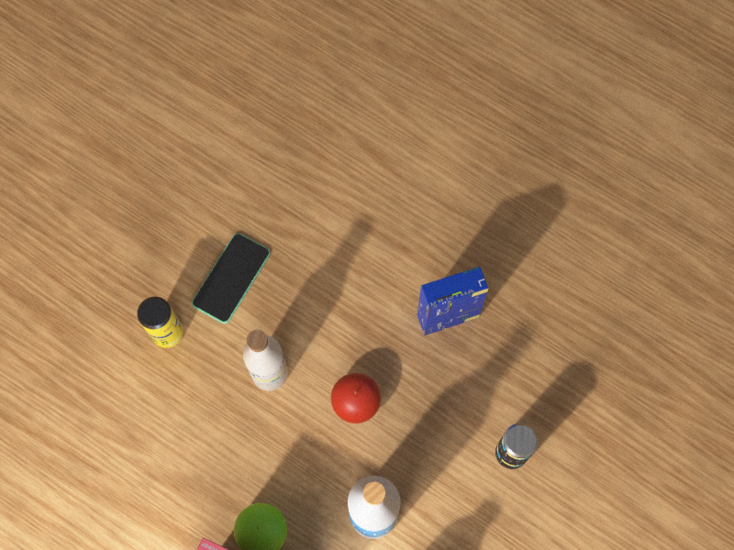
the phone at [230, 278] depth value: 2.01 meters
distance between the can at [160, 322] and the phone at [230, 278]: 0.19 meters
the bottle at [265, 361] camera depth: 1.81 meters
